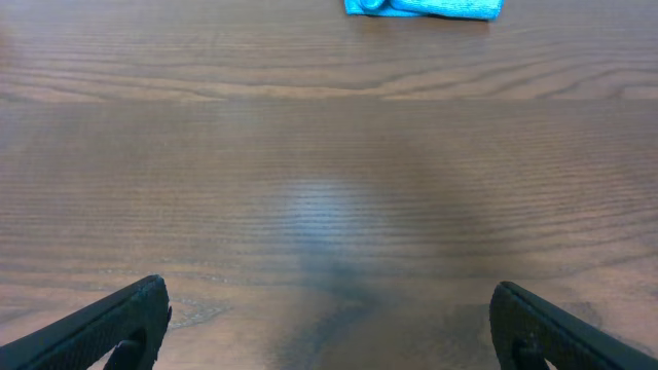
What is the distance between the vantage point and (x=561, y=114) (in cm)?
28.6

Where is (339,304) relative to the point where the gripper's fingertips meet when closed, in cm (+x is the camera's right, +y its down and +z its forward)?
(0.8, 3.6, 10.0)

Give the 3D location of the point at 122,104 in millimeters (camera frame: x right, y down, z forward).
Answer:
(-179, -70, 291)

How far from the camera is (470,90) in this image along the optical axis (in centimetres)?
30.3

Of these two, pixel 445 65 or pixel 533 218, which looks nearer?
pixel 533 218

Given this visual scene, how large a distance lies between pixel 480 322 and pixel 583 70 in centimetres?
28.3

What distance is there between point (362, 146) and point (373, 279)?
4.20 inches

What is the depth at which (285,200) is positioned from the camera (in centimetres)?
23.6

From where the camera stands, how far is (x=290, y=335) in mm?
185

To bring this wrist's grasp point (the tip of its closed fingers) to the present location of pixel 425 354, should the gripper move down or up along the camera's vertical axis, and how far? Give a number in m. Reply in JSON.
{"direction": "down", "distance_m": 0.057}

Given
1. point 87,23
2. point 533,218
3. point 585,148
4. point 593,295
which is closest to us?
point 593,295

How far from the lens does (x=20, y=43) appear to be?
0.343 meters

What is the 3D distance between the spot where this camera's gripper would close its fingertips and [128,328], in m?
0.049

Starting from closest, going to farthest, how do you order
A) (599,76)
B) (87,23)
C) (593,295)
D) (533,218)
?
1. (593,295)
2. (533,218)
3. (599,76)
4. (87,23)

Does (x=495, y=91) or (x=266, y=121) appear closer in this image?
(x=266, y=121)

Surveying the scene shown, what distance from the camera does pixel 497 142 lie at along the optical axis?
0.877 ft

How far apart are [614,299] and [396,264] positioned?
0.129 metres

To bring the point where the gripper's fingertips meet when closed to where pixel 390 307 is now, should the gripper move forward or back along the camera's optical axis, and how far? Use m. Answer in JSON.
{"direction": "forward", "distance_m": 0.099}

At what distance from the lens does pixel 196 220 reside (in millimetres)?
226

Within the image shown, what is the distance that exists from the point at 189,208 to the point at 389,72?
0.216 meters

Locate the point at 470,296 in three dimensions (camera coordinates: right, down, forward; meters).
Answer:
(0.086, 0.067, 0.197)

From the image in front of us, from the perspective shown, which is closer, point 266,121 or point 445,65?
point 266,121

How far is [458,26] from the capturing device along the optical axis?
364 mm

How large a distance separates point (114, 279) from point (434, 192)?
0.217m

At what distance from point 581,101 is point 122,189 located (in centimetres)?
38.8

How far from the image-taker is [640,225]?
0.225 m

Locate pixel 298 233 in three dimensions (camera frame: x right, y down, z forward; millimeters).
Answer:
(-18, 33, 221)
